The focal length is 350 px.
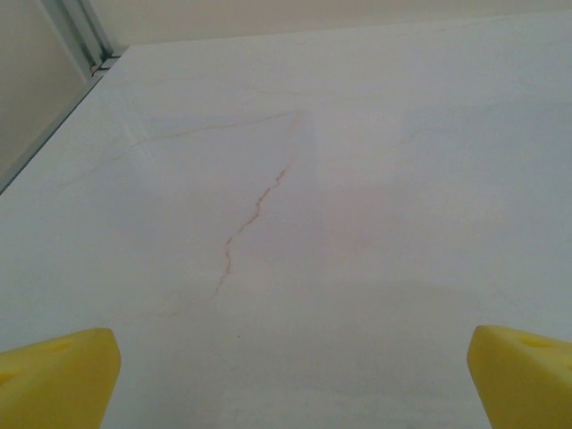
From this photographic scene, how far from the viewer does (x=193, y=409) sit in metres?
0.152

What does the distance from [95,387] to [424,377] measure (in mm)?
128

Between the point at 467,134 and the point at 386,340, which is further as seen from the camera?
the point at 467,134

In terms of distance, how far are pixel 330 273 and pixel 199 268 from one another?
74mm

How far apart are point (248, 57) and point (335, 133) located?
6.53 inches

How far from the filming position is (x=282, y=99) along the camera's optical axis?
30.5 centimetres

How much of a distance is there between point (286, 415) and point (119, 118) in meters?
0.288

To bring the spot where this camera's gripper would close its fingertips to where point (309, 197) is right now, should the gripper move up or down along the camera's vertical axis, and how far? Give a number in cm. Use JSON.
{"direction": "up", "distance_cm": 4.6}

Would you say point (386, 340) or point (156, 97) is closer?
point (386, 340)

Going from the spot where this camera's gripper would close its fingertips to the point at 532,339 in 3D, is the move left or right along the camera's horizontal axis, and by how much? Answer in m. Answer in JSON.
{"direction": "right", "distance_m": 0.055}

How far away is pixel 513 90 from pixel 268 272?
0.795 ft

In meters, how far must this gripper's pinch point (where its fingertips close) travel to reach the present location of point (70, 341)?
0.054

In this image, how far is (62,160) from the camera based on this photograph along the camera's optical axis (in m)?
0.287

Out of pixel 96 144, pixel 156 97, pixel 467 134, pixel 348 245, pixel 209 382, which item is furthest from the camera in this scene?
pixel 156 97

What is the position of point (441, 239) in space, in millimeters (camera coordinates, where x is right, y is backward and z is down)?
(86, -194, 14)

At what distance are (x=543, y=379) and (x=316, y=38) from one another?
38.1cm

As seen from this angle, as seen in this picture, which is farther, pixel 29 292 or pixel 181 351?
pixel 29 292

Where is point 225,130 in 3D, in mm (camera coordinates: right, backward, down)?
(-49, -286, -68)

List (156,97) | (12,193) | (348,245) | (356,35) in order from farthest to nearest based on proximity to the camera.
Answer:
(356,35)
(156,97)
(12,193)
(348,245)

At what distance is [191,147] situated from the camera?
0.276m

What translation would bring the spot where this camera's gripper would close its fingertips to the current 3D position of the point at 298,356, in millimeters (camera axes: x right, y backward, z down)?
(4, -69, 31)

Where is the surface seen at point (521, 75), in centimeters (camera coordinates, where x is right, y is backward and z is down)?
(19.4, -28.6, -11.4)

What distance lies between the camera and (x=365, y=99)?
0.951 feet

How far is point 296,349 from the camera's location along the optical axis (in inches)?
6.48

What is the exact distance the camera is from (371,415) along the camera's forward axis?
14.3 centimetres

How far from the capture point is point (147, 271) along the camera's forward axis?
0.205 m

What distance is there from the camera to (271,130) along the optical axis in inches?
10.92
